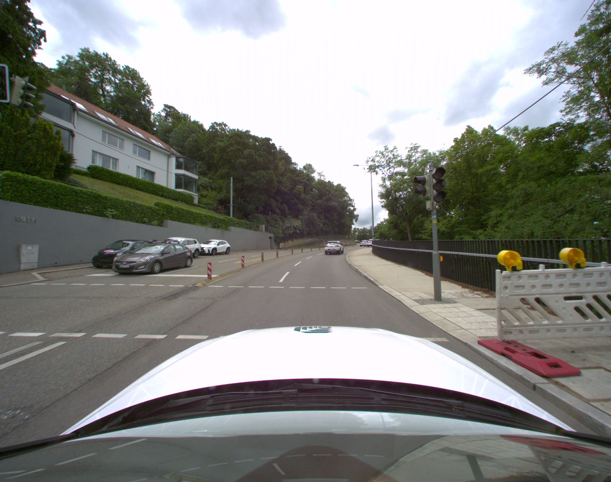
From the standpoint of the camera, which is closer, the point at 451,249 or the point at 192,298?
the point at 192,298

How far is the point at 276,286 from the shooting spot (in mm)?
7826

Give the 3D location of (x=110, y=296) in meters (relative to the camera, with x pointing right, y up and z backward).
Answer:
(-5.51, -1.57, -6.34)

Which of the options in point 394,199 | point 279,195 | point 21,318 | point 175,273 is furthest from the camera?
point 279,195

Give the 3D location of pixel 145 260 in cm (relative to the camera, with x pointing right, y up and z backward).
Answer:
(-758, -94, -1052)

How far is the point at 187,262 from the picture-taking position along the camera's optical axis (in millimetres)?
13156

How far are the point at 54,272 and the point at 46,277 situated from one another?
152 centimetres

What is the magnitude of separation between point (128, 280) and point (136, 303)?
14.2ft

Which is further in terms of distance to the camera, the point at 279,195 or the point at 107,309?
the point at 279,195

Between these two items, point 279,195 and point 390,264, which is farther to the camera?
point 279,195

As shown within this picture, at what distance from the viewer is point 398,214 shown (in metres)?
24.9

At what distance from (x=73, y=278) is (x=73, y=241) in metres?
5.10

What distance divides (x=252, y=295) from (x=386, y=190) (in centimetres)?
1763

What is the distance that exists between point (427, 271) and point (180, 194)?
3386 cm

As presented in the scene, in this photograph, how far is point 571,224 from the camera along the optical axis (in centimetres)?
713

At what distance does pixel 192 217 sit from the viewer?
24.2 m

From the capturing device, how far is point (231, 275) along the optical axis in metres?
10.4

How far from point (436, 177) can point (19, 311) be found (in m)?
9.91

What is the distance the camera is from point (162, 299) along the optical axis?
237 inches

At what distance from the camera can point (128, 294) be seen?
6631 mm

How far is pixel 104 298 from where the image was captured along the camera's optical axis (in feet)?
20.0

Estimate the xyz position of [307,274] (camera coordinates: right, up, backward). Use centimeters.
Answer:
(-13, -162, -1091)

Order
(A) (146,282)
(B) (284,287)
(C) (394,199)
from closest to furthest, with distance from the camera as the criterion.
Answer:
1. (B) (284,287)
2. (A) (146,282)
3. (C) (394,199)
